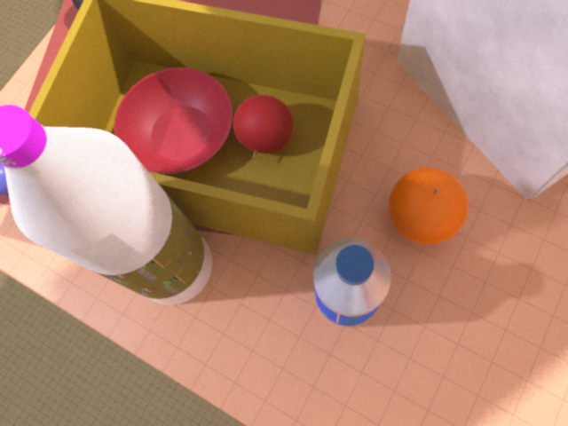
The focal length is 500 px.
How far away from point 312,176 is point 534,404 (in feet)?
1.055

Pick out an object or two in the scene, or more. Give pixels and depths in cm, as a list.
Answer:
- bowl (174, 120): 60.6 cm
- bottle (100, 208): 31.1 cm

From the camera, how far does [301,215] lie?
435mm

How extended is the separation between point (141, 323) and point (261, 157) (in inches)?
8.99

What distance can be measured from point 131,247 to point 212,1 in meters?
0.440

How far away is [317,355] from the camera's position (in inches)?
20.17

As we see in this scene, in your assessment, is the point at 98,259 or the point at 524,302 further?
the point at 524,302

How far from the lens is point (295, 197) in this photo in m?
0.566

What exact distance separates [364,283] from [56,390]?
129.7 centimetres

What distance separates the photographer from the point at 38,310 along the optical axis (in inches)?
58.25

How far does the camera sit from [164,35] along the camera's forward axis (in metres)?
0.573

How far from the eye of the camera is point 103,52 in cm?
57.3

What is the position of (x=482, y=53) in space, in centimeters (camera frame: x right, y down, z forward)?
(18.7, -15.0, 47.1)

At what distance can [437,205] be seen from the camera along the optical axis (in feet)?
1.574

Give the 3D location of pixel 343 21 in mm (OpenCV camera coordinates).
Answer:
(77, -247, 644)

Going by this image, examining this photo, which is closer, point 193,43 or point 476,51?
point 476,51

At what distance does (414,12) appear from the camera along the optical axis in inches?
20.77
